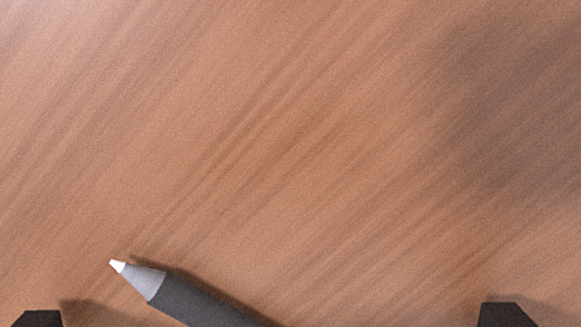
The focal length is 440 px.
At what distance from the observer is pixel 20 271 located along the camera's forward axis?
0.329 ft

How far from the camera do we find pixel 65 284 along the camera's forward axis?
0.102m

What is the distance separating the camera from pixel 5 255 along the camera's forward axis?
3.88 inches

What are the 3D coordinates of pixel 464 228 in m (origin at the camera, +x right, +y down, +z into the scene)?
(0.038, 0.014, 0.099)

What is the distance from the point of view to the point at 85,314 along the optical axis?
0.346 feet

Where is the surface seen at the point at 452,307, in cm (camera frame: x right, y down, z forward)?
(3.8, 3.4, 10.8)

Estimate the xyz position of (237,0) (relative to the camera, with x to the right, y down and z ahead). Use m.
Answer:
(-0.010, -0.029, 0.079)

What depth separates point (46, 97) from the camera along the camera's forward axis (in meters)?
0.085

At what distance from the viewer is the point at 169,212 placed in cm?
9.6

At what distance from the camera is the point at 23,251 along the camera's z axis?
0.323 ft

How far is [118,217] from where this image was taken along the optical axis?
0.314 feet

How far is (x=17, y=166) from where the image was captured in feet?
0.296
